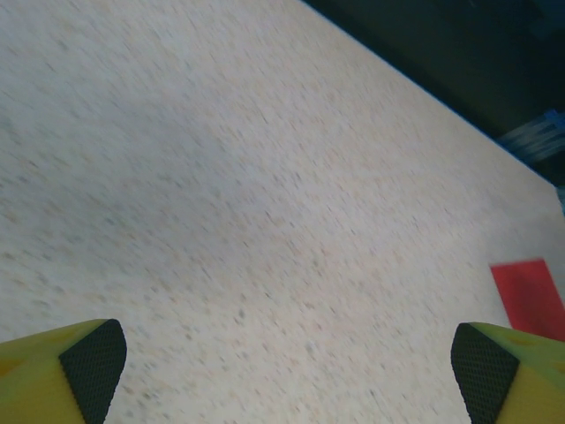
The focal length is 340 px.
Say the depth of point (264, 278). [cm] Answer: 27.1 cm
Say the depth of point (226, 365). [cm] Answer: 23.0 cm
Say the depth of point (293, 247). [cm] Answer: 29.7 cm
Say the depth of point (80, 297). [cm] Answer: 19.9 cm
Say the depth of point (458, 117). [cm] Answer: 59.4 cm
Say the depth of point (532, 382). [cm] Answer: 6.4 cm
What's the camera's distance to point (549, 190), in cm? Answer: 72.2 cm
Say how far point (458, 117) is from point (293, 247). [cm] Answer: 46.3 cm
